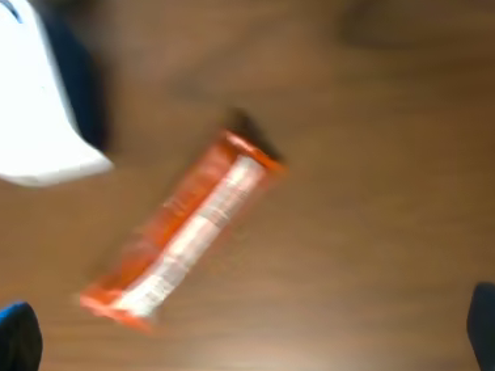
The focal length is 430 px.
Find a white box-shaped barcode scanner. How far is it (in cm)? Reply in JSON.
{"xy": [12, 84], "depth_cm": 28.8}
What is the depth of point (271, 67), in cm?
32.9
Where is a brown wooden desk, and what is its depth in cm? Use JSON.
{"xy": [419, 136], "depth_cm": 30.1}
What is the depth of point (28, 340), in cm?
9.0
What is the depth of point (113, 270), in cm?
34.0
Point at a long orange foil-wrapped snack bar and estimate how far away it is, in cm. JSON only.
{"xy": [182, 235], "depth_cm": 33.0}
